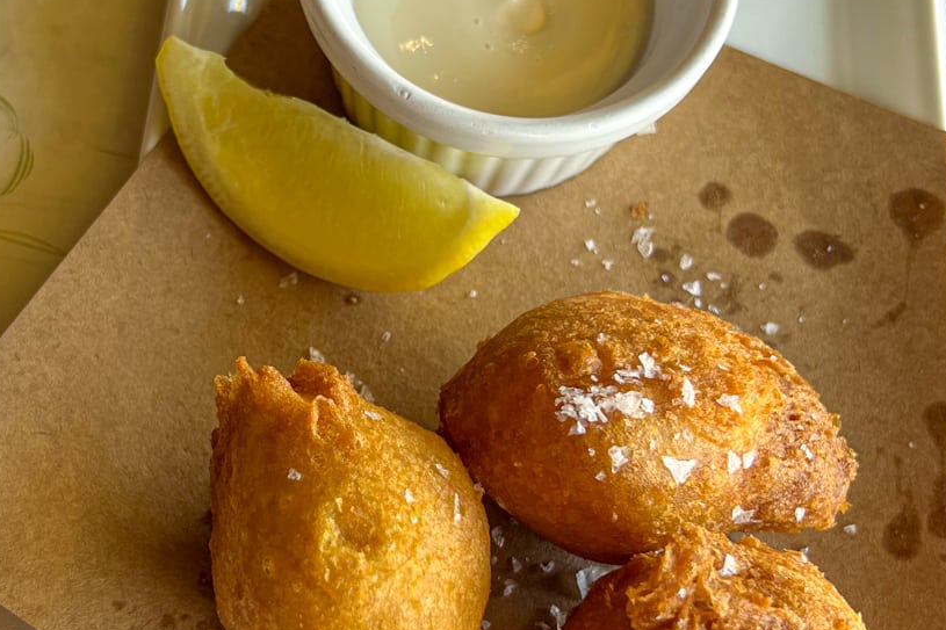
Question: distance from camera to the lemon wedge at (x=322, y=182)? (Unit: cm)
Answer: around 30.5 cm

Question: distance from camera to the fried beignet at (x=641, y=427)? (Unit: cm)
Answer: around 27.4 cm

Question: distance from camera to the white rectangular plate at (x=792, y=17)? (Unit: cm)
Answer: around 34.6 cm

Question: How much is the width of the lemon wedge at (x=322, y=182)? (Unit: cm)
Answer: around 2.7 cm

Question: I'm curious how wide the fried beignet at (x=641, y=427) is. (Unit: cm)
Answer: around 4.2 cm

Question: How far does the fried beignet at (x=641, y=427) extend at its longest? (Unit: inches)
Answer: around 2.7 in

